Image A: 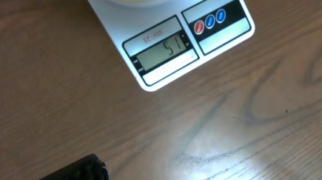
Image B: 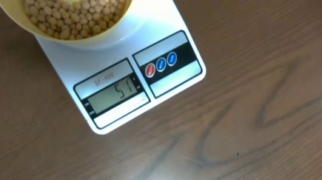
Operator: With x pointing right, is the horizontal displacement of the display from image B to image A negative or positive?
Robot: positive
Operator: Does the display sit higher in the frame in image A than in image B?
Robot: yes
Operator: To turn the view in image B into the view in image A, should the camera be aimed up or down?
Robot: down
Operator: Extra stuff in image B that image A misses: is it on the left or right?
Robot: right
